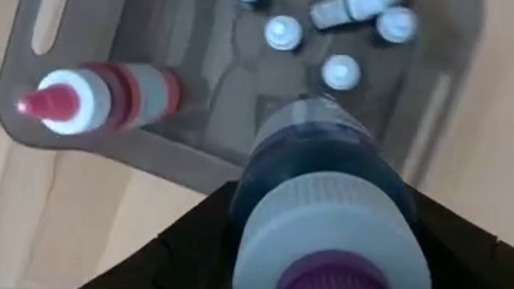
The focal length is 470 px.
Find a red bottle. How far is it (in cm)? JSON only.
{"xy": [114, 96], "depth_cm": 20.5}
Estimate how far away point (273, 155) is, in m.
0.094
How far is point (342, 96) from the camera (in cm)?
27.8
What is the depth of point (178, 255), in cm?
6.9
